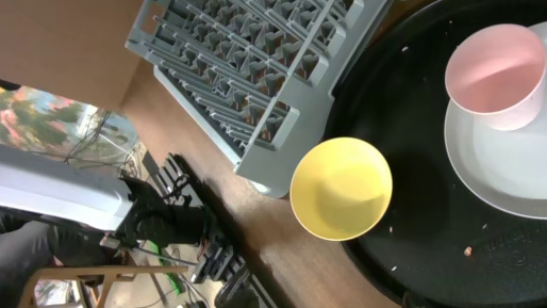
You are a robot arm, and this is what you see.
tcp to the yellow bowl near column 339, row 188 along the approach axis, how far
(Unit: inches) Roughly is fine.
13 in.
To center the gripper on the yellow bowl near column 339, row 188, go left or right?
Right.
